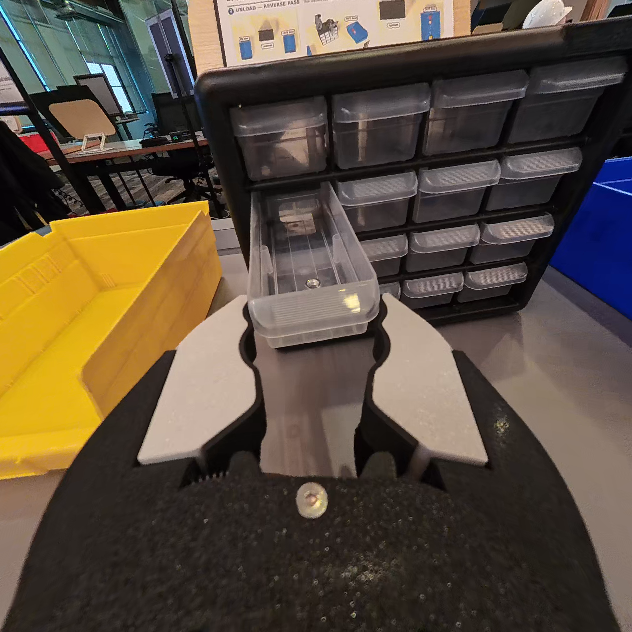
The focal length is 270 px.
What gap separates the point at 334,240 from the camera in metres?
0.154

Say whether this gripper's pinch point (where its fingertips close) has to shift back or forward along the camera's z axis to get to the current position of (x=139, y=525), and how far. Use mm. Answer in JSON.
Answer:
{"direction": "back", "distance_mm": 97}

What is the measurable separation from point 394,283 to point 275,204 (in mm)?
128

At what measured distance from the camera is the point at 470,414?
0.069 metres

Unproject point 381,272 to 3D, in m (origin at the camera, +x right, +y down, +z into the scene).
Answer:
(0.059, -0.039, 0.238)

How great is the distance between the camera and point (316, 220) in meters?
0.182

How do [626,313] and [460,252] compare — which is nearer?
[460,252]

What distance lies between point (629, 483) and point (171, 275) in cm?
36.0

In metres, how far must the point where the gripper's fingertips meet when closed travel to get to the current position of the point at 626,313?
0.329

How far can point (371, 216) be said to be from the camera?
203 mm

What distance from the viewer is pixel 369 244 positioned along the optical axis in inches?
8.42

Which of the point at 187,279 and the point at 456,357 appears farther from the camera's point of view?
the point at 187,279

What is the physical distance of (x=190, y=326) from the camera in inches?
10.89

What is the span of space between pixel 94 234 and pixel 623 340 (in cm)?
60.8

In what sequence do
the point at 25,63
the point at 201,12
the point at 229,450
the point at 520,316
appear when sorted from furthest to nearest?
1. the point at 25,63
2. the point at 201,12
3. the point at 520,316
4. the point at 229,450

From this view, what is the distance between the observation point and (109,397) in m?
0.157

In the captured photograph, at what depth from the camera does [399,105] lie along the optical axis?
151mm

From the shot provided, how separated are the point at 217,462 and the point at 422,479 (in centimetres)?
5.0

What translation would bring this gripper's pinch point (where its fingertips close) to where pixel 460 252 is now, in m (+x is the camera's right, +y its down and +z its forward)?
(0.129, -0.046, 0.091)

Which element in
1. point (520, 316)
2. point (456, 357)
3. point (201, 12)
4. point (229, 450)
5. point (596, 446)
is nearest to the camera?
point (229, 450)

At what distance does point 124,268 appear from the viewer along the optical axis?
388mm

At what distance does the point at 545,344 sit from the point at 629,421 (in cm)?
7.7

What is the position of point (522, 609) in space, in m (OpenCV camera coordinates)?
(0.029, 0.042, 0.038)

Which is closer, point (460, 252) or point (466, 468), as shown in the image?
point (466, 468)

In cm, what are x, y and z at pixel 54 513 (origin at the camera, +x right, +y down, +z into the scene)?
(-5.0, 3.8, 5.1)

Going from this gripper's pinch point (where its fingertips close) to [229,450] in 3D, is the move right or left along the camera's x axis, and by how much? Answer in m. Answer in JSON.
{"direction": "left", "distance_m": 0.021}

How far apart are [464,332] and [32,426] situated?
1.355 feet
